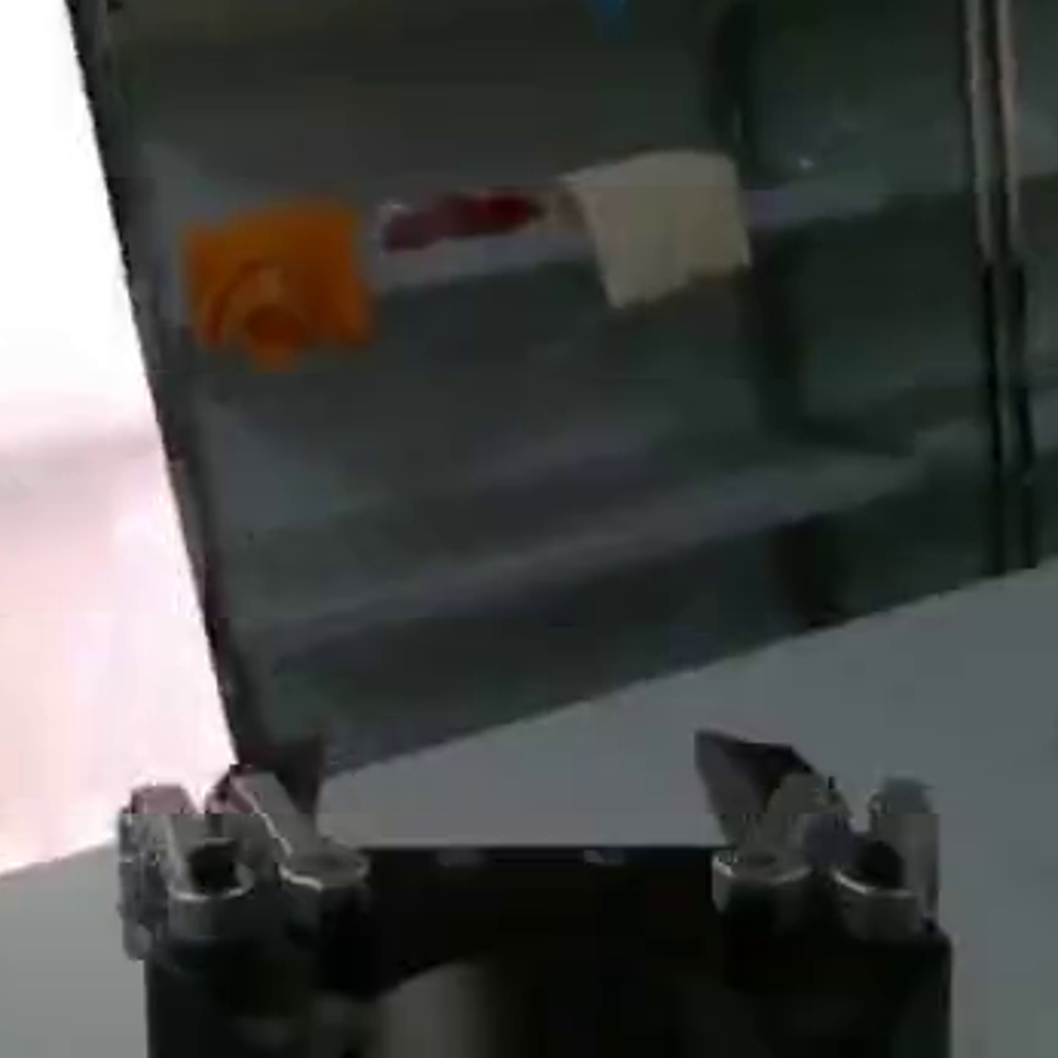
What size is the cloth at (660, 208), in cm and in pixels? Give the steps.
Actual span ≈ 15.4 cm
Edge pixels: (643, 157), (685, 284)
Span in the image = √((685 − 643)² + (284 − 157)²) = 134 px
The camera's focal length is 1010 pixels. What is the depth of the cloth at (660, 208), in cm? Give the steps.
Depth = focal length × actual span ÷ span in the image = 1010 × 15.4 ÷ 134 = 116.1 cm
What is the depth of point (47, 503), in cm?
158.9
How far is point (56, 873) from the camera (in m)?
0.531
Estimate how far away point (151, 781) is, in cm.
169.3
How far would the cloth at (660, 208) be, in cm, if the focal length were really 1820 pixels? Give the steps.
Depth = focal length × actual span ÷ span in the image = 1820 × 15.4 ÷ 134 = 209.2 cm
